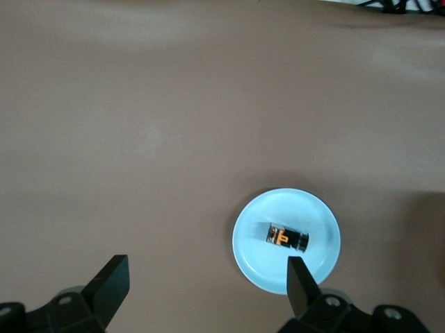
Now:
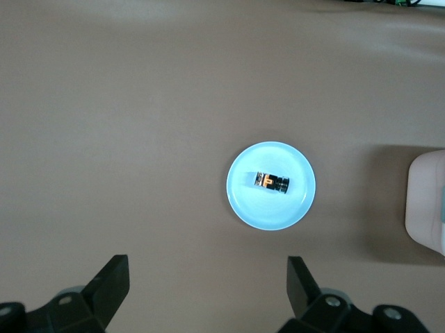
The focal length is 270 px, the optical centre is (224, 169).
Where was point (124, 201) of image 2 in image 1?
[113, 251]
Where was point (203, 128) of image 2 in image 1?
[206, 168]
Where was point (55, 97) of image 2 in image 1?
[35, 128]
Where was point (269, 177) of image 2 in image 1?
[284, 233]
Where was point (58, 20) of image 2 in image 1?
[37, 37]
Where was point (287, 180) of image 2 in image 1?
[306, 237]
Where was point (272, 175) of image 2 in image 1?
[288, 230]
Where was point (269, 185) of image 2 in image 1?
[284, 243]
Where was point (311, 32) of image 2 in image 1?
[340, 52]
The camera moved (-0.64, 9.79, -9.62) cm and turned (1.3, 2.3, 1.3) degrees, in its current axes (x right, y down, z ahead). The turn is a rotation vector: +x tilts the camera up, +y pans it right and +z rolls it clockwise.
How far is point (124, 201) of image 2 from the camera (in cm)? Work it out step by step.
Match in image 1: (113, 251)
Lens distortion: small
With the camera's turn undone = (113, 251) rotated by (-1.3, -2.3, -1.3) degrees = (101, 262)
Disparity in y = 262 - 201 = 61 px
Pixels from centre = 262 - 169 = 93 px
Depth = (focal length × move down - pixels from centre × move ahead) / disparity = (270 × 9.79 - 93 × (-9.62)) / 61 = (2643.3 - (-894.66)) / 61 = 3537.96 / 61 = 58.0 cm
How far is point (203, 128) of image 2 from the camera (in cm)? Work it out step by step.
Match in image 1: (206, 168)
Lens distortion: small
With the camera's turn undone = (206, 168) rotated by (-1.3, -2.3, -1.3) degrees = (195, 175)
Disparity in y = 175 - 128 = 47 px
Pixels from centre = 175 - 169 = 6 px
Depth = (focal length × move down - pixels from centre × move ahead) / disparity = (270 × 9.79 - 6 × (-9.62)) / 47 = (2643.3 - (-57.72)) / 47 = 2701.02 / 47 = 57.5 cm
